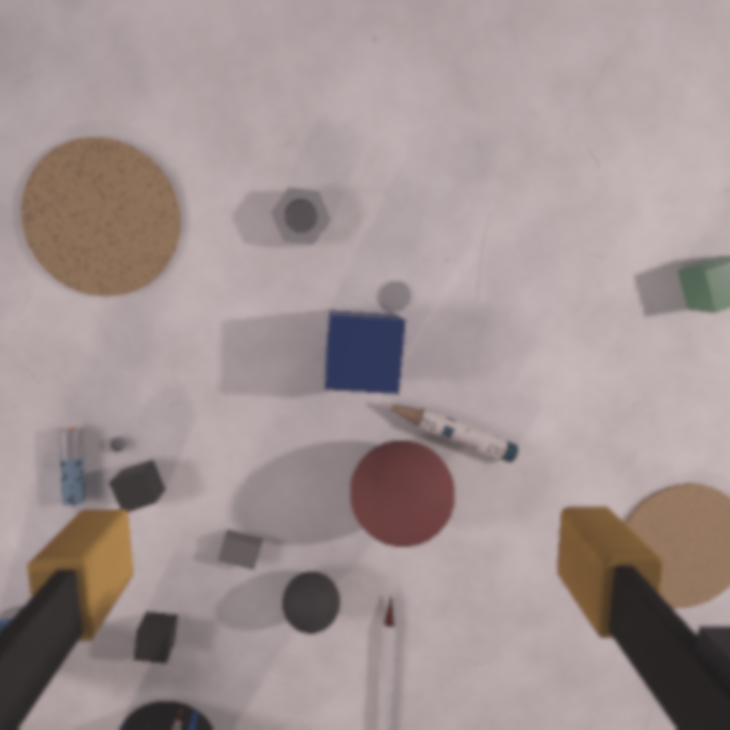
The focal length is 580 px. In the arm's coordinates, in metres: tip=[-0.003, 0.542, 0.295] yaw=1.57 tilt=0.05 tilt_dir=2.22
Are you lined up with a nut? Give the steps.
Nut: at (288, 203)
Spot straight below the gripper: (329, 367)
Gap right in the picture ~ -0.023 m
Gap up in the picture ~ 0.097 m
Picture right, in the arm's axes = (cos(yaw), sin(yaw)) = (cos(1.57), sin(1.57)) = (0.001, 1.000)
Picture up, in the arm's axes = (-sin(yaw), cos(yaw)) = (-1.000, 0.001)
Move = gap right * picture right + gap up * picture up = -0.023 * (0.001, 1.000) + 0.097 * (-1.000, 0.001) = (-0.097, -0.023) m
Target = tip + move = (-0.003, 0.542) + (-0.097, -0.023) = (-0.100, 0.519) m
Length of the move = sqrt((-0.097)**2 + (-0.023)**2) = 0.100 m
Lined up (within 0.02 m)? 0.100 >= 0.02, so no
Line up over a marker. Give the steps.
Marker: at (457, 432)
Spot straight below the gripper: (329, 367)
Gap right in the picture ~ 0.085 m
Gap up in the picture ~ -0.049 m
Picture right, in the arm's axes = (cos(yaw), sin(yaw)) = (cos(1.57), sin(1.57)) = (0.001, 1.000)
Picture up, in the arm's axes = (-sin(yaw), cos(yaw)) = (-1.000, 0.001)
Move = gap right * picture right + gap up * picture up = 0.085 * (0.001, 1.000) + (-0.049) * (-1.000, 0.001) = (0.049, 0.085) m
Target = tip + move = (-0.003, 0.542) + (0.049, 0.085) = (0.046, 0.627) m
Length of the move = sqrt(0.049**2 + 0.085**2) = 0.098 m
Lined up before moving (within 0.02 m)? 0.098 >= 0.02, so no
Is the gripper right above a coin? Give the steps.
Coin: at (396, 295)
Spot straight below the gripper: (329, 367)
Gap right in the picture ~ 0.045 m
Gap up in the picture ~ 0.041 m
Picture right, in the arm's axes = (cos(yaw), sin(yaw)) = (cos(1.57), sin(1.57)) = (0.001, 1.000)
Picture up, in the arm's axes = (-sin(yaw), cos(yaw)) = (-1.000, 0.001)
Move = gap right * picture right + gap up * picture up = 0.045 * (0.001, 1.000) + 0.041 * (-1.000, 0.001) = (-0.041, 0.045) m
Target = tip + move = (-0.003, 0.542) + (-0.041, 0.045) = (-0.044, 0.587) m
Length of the move = sqrt((-0.041)**2 + 0.045**2) = 0.061 m
Lined up (within 0.02 m)? 0.061 >= 0.02, so no
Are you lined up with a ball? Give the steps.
Ball: at (402, 493)
Spot straight below the gripper: (329, 367)
Gap right in the picture ~ 0.042 m
Gap up in the picture ~ -0.070 m
Picture right, in the arm's axes = (cos(yaw), sin(yaw)) = (cos(1.57), sin(1.57)) = (0.001, 1.000)
Picture up, in the arm's axes = (-sin(yaw), cos(yaw)) = (-1.000, 0.001)
Move = gap right * picture right + gap up * picture up = 0.042 * (0.001, 1.000) + (-0.070) * (-1.000, 0.001) = (0.070, 0.042) m
Target = tip + move = (-0.003, 0.542) + (0.070, 0.042) = (0.067, 0.584) m
Length of the move = sqrt(0.070**2 + 0.042**2) = 0.082 m
Lined up (within 0.02 m)? 0.082 >= 0.02, so no
